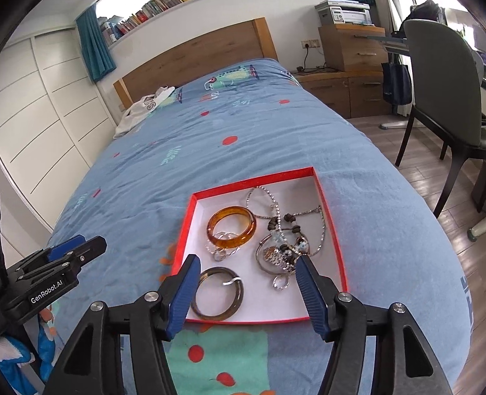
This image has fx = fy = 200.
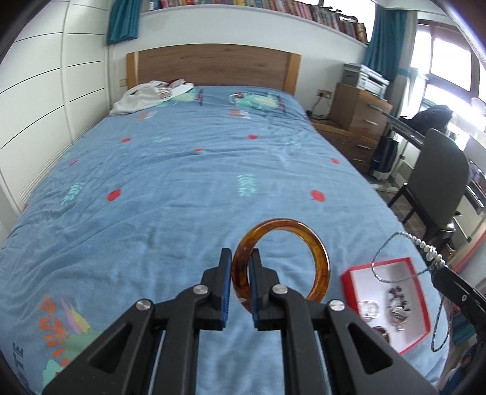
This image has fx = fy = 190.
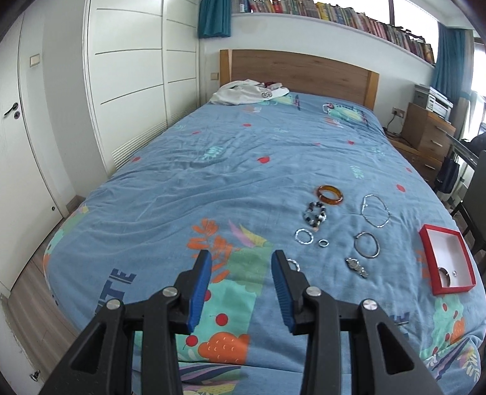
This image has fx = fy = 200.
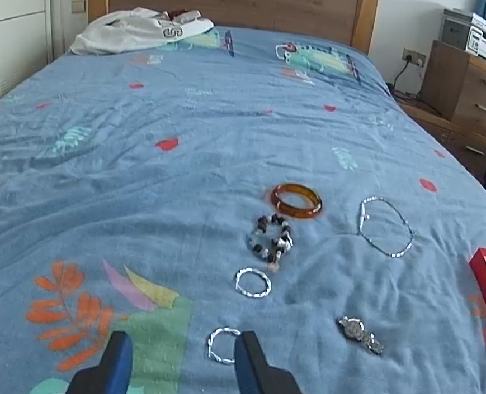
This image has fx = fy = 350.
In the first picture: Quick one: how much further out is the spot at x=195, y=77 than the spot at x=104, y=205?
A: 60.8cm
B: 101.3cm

B: 101.3cm

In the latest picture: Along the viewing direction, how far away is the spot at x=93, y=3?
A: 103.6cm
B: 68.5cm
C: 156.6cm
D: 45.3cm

C: 156.6cm

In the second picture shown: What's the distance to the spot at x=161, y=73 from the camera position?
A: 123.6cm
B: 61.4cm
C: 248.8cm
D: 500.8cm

A: 123.6cm

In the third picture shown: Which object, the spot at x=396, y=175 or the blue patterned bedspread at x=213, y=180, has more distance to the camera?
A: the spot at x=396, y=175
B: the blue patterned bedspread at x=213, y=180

A: the spot at x=396, y=175

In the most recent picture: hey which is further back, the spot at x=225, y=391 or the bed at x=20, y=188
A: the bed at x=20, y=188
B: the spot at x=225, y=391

A: the bed at x=20, y=188

